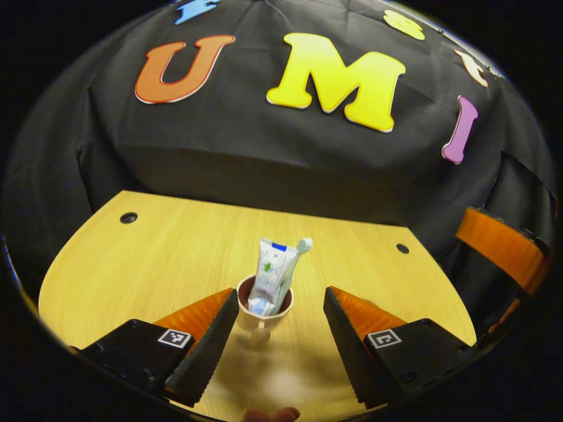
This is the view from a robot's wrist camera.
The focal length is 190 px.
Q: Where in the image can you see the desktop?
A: [177, 258]
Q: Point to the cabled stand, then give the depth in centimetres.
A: cabled stand not found
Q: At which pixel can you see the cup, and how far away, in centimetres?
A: [265, 321], 17.6cm
